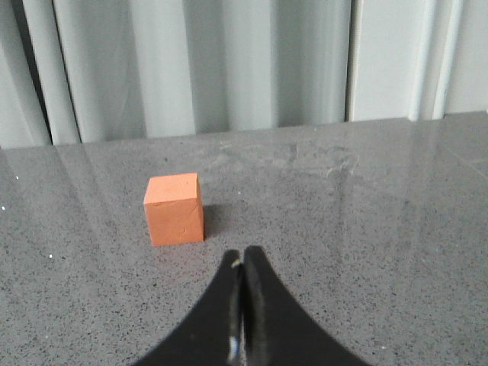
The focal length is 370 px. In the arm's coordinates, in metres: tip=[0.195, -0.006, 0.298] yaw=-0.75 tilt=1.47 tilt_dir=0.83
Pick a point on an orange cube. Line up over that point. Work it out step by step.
Orange cube: at (174, 207)
Going straight down, the gripper lands: below the picture
Offset right in the picture: about -0.091 m
Offset up in the picture: about 0.266 m
Picture right, in the arm's axes = (cos(yaw), sin(yaw)) = (cos(-0.75), sin(-0.75)) = (0.732, -0.682)
Picture up, in the arm's axes = (-sin(yaw), cos(yaw)) = (0.682, 0.732)
Move = offset right * picture right + offset up * picture up = -0.091 * (0.732, -0.682) + 0.266 * (0.682, 0.732) = (0.115, 0.257) m
New position = tip + move = (0.195, -0.006) + (0.115, 0.257) = (0.310, 0.251) m
Length of the move = sqrt(0.115^2 + 0.257^2) = 0.282 m
Lined up already (within 0.02 m)? 0.282 >= 0.02, so no
